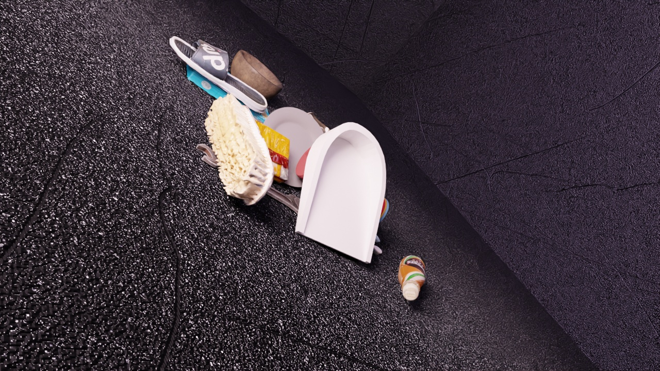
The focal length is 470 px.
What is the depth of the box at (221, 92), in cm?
117.2
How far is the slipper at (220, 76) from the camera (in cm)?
107.8
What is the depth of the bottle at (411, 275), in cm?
104.1
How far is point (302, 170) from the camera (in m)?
0.99
